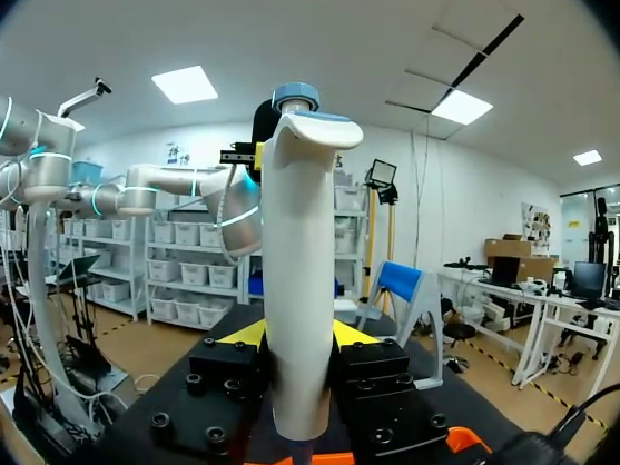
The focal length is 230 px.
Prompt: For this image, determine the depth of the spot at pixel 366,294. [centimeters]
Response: 212.3cm

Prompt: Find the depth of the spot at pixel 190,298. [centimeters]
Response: 233.7cm

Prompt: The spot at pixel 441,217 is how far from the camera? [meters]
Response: 2.840m

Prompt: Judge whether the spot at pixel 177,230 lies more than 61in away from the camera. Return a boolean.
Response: True

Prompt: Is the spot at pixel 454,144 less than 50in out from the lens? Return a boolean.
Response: False

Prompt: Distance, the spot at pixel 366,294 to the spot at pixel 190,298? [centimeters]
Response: 190.0cm

